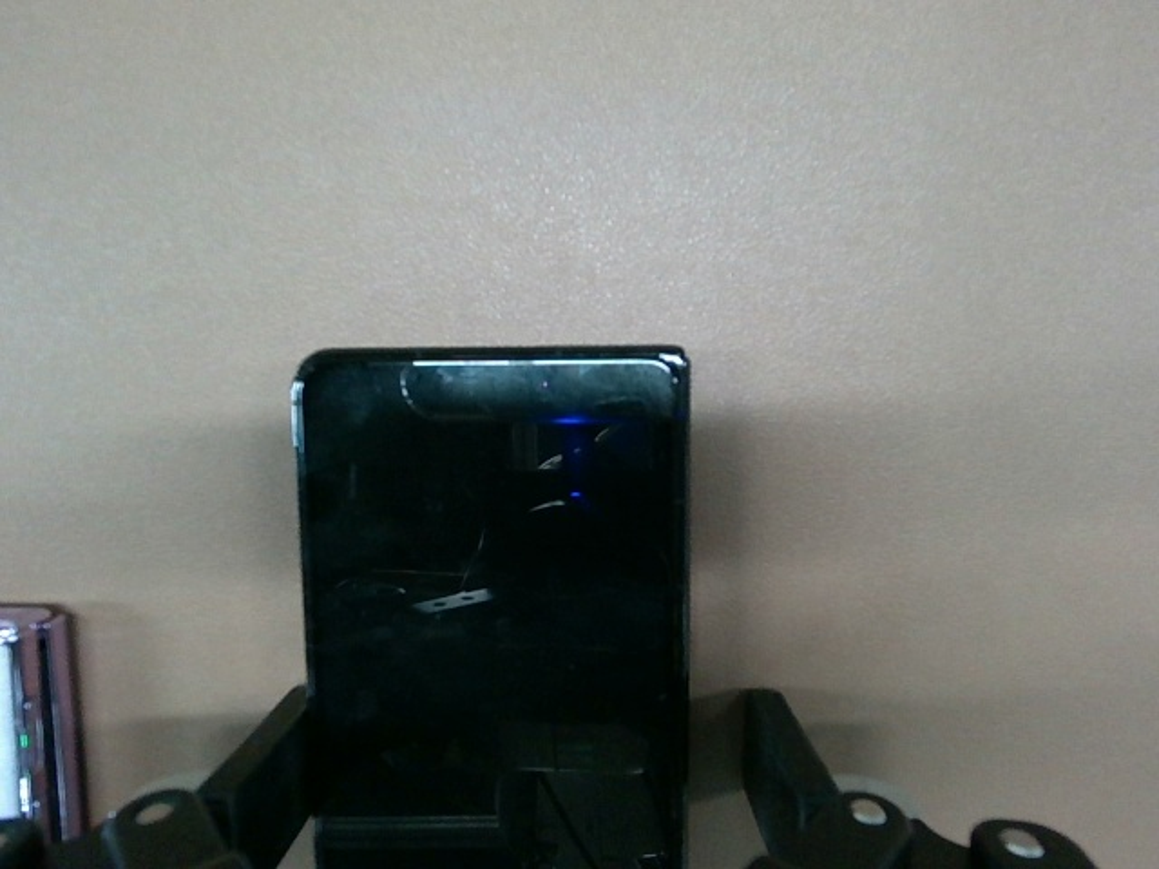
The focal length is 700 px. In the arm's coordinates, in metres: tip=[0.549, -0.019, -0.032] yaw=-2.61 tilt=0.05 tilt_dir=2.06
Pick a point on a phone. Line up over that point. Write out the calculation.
Phone: at (493, 496)
Going straight down, the gripper lands at: (541, 707)
Gap right in the picture ≈ -0.004 m
Gap up in the picture ≈ 0.059 m
Picture right, in the arm's axes = (cos(yaw), sin(yaw)) = (cos(-2.61), sin(-2.61)) = (-0.862, -0.507)
Picture up, in the arm's axes = (-sin(yaw), cos(yaw)) = (0.507, -0.862)
Move = gap right · picture right + gap up · picture up = -0.004 · (-0.862, -0.507) + 0.059 · (0.507, -0.862) = (0.033, -0.049) m
Target = tip + move = (0.549, -0.019) + (0.033, -0.049) = (0.582, -0.068) m
Length of the move = √(0.033² + (-0.049)²) = 0.059 m
Lined up before the move (within 0.02 m)? 0.059 ≥ 0.02, so no
